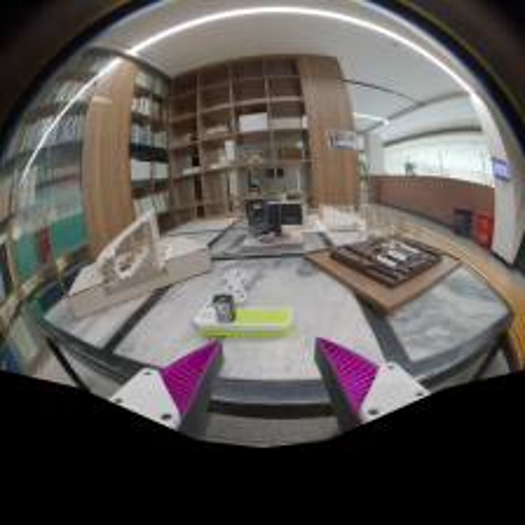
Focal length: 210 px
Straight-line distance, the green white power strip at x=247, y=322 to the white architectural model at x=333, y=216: 1113 mm.
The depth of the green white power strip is 390 mm.
